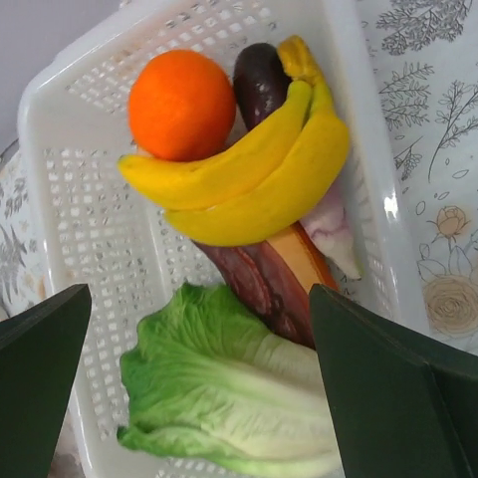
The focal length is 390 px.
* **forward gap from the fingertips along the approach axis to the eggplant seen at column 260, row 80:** 157 millimetres
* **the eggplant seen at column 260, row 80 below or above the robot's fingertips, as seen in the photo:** above
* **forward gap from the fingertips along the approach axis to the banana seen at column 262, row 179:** 82 millimetres
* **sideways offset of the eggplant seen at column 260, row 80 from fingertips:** right 37 millimetres
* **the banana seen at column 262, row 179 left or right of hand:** right
